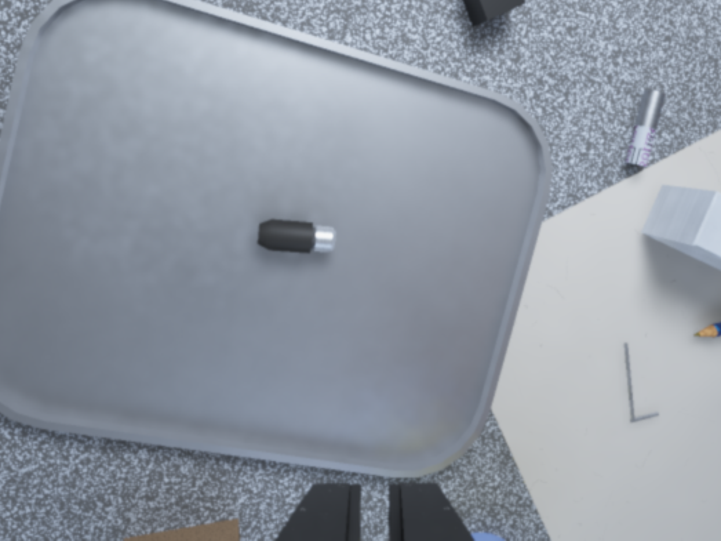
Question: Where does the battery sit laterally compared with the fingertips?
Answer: 17.7 centimetres right.

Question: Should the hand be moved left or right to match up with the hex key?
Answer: Right.

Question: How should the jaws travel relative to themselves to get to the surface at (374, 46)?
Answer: 0.2 centimetres left, 5.8 centimetres up and 30.7 centimetres forward to get there.

